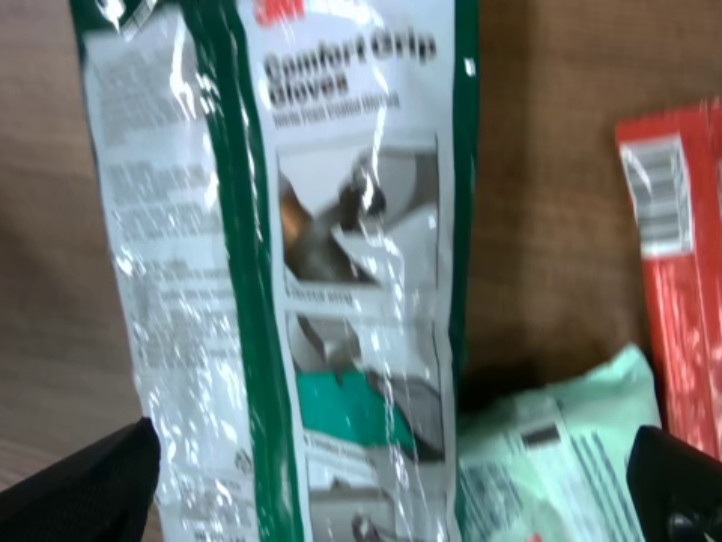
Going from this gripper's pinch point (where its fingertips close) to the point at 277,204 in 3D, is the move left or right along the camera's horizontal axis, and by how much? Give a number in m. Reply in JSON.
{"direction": "left", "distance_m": 0.030}

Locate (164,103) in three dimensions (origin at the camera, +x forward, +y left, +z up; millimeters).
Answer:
(160, 63, 54)

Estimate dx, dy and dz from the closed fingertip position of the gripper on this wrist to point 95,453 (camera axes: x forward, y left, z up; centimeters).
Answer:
(-1.5, 4.8, 0.6)

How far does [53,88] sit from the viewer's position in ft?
0.604

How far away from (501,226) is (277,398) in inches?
3.56

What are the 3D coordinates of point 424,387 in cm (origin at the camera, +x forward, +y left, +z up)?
(12.8, -1.7, -3.1)

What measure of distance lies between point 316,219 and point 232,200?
33 millimetres

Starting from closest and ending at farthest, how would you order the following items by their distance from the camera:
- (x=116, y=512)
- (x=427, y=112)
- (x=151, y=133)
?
(x=116, y=512) → (x=427, y=112) → (x=151, y=133)

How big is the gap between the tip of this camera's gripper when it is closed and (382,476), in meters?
0.049

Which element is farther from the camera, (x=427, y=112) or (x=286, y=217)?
(x=286, y=217)

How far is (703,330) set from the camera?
135 millimetres

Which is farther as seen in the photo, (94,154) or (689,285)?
(94,154)

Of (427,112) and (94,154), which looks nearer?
(427,112)

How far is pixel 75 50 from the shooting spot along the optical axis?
17.9 centimetres

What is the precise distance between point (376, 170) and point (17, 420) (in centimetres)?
20.3

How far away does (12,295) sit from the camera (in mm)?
208

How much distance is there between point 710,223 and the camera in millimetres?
127

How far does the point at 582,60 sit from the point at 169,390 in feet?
0.579

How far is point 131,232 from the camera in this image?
0.176 metres

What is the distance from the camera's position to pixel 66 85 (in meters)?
0.183

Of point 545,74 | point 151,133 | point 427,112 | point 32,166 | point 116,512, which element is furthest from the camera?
point 32,166

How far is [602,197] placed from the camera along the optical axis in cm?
14.5

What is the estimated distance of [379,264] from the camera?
0.128 m

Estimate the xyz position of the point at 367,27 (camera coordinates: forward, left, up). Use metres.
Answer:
(0.124, -0.002, 0.062)

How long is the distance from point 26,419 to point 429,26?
22.8cm

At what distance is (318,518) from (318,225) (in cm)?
9.4

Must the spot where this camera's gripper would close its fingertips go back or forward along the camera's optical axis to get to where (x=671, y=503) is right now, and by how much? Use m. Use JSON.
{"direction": "back", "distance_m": 0.017}
